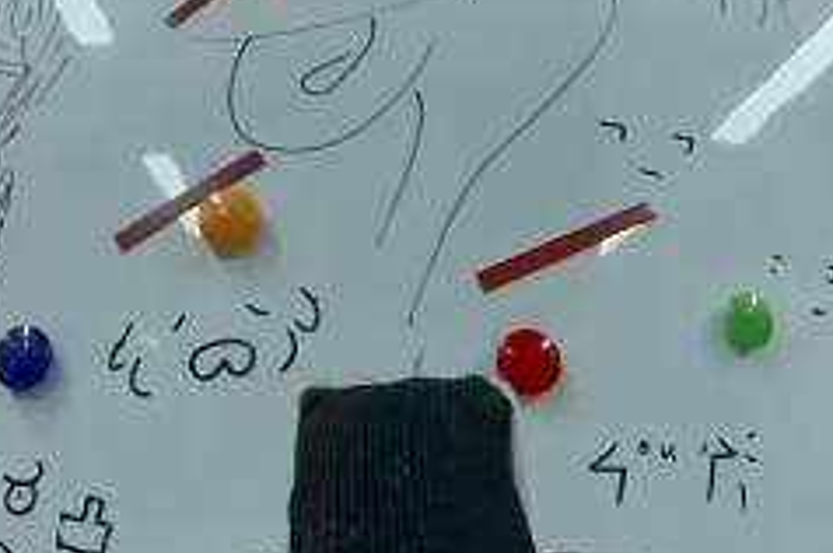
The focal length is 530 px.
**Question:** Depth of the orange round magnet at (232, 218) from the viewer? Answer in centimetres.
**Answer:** 22.8

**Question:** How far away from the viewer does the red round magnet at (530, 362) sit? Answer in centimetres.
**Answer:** 22.4

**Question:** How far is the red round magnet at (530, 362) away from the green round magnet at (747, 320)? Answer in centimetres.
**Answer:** 11.9

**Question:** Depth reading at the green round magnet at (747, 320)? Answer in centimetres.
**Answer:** 23.7

